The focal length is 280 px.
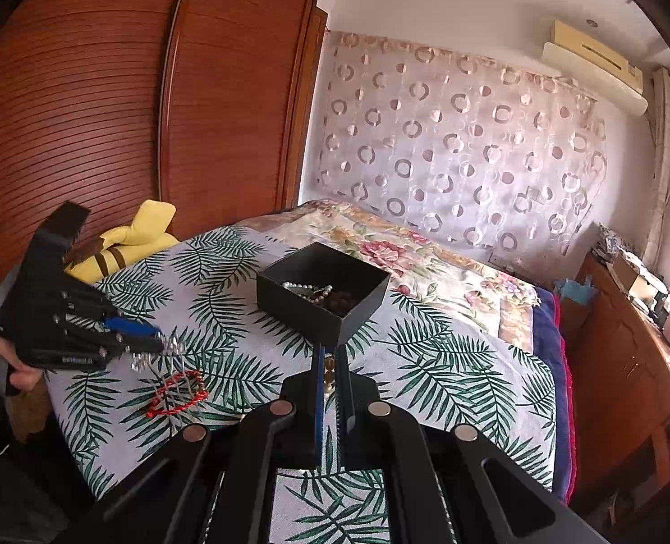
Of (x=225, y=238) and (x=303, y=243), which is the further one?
(x=303, y=243)

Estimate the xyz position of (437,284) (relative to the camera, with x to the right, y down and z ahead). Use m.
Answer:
(0.417, 0.049, 1.082)

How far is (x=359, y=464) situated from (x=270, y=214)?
141.7 centimetres

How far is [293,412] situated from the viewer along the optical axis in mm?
74

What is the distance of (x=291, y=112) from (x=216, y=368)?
1.360m

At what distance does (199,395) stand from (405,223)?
2.138m

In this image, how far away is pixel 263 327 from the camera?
0.333m

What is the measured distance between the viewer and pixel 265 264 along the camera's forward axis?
0.463m

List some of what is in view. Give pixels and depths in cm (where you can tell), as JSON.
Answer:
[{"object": "bed", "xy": [443, 364], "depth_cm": 31.8}, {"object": "yellow plush toy", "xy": [132, 243], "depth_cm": 59.6}, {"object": "wooden wardrobe", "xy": [105, 116]}, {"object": "red cord bracelet", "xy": [175, 394]}]

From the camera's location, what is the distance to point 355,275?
0.398 m

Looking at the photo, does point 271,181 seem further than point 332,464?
Yes

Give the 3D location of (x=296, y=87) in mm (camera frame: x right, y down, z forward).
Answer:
(-188, -952, 1188)

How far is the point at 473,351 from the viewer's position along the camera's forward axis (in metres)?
0.343

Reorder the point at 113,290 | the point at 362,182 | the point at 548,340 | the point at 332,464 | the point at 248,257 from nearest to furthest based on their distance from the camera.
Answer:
the point at 332,464, the point at 113,290, the point at 248,257, the point at 548,340, the point at 362,182

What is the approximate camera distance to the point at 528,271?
176.0 centimetres

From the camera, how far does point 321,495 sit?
0.171 meters

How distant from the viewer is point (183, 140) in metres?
0.831

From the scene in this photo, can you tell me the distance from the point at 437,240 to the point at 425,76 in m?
1.313
